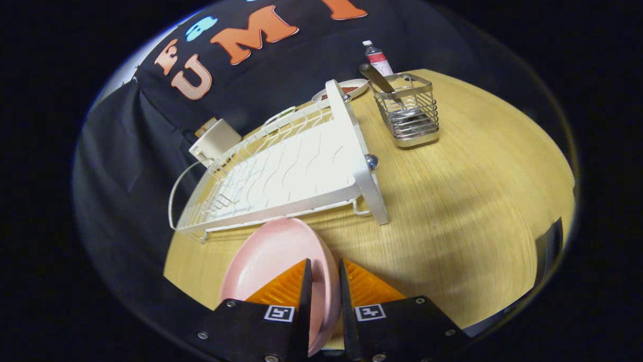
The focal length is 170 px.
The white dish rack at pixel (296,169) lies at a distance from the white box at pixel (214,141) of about 18.0 inches.
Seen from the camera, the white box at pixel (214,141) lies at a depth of 21.7 inches.
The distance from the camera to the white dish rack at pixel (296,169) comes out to 12.1 inches.
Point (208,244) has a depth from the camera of 11.6 inches.
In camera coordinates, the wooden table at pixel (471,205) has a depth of 4.8 inches.
